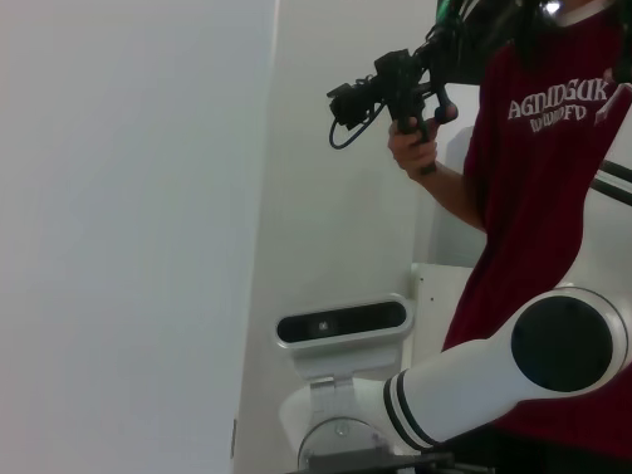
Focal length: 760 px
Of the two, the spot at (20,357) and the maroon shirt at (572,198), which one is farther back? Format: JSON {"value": "maroon shirt at (572,198)"}
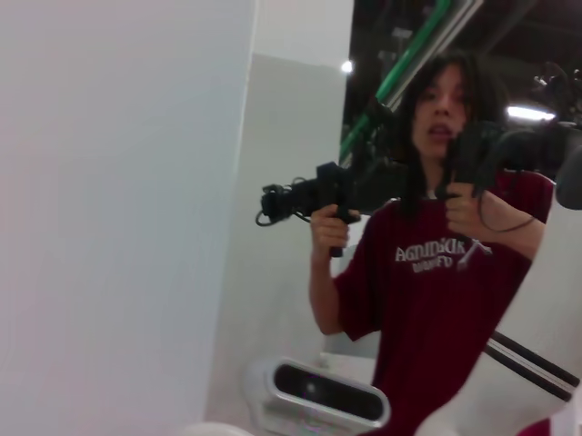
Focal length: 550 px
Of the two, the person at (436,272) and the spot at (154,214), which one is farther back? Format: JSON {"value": "person at (436,272)"}
